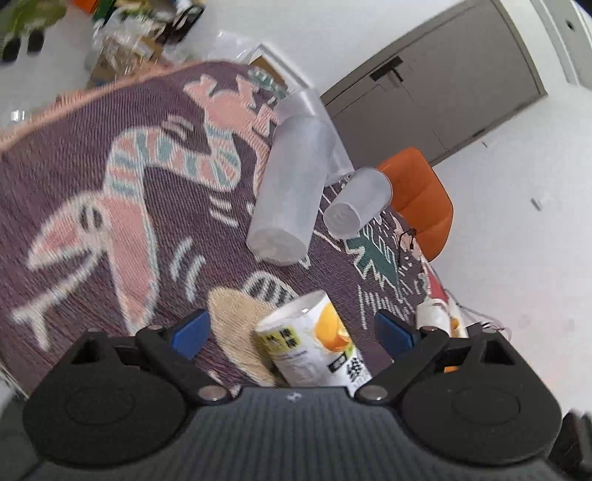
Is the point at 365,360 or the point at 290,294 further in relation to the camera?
the point at 365,360

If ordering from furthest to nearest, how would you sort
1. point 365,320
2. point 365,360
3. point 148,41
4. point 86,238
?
point 148,41 > point 365,320 > point 365,360 > point 86,238

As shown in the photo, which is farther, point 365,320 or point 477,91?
point 477,91

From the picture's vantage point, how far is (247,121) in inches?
13.45

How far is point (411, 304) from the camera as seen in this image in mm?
485

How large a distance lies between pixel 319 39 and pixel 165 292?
1.67 metres

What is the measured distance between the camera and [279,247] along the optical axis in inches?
9.23

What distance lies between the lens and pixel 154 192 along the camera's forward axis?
191 millimetres

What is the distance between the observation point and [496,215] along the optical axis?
1.10m

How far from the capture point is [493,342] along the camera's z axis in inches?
3.02

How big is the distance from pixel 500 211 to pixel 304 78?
132.8 cm

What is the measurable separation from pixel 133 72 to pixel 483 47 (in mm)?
1878

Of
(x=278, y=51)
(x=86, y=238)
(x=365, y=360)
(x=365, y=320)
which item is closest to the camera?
(x=86, y=238)

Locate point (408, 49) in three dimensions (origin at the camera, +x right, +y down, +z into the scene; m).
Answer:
(0.679, -1.164, 1.210)

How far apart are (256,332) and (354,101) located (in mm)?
1674

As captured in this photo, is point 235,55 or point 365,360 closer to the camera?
point 365,360

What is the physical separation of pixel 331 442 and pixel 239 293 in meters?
0.17

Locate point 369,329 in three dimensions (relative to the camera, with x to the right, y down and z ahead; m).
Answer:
(0.097, 0.106, 0.334)

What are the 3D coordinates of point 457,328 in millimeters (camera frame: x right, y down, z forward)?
(460, 227, 649)

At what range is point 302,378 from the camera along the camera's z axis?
17.2 cm

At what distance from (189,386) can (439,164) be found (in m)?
2.02

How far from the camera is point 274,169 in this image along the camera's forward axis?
0.27 m

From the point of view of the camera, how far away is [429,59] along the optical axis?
4.000 ft
